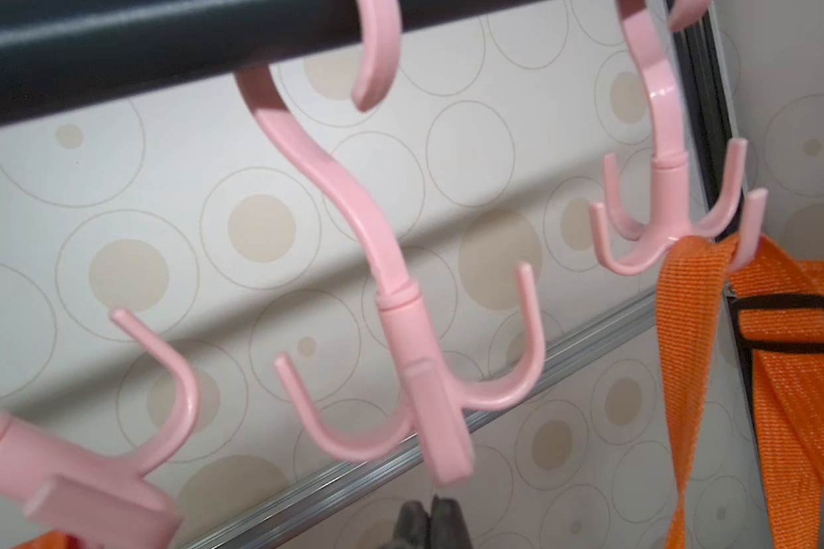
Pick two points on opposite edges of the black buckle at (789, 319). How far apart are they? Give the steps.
Actual size ~ 2.1 cm
Endpoints: (789, 293), (789, 353)
Apparent size = 353 - 293 = 60 px
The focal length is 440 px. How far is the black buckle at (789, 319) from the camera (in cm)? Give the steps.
Distance = focal length * actual size / apparent size = 440 * 2.1 / 60 = 15.4 cm
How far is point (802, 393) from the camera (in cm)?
16.5
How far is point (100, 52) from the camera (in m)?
0.076
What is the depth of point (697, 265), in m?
0.150
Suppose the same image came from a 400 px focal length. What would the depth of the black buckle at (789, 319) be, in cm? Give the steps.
Distance = focal length * actual size / apparent size = 400 * 2.1 / 60 = 14.0 cm
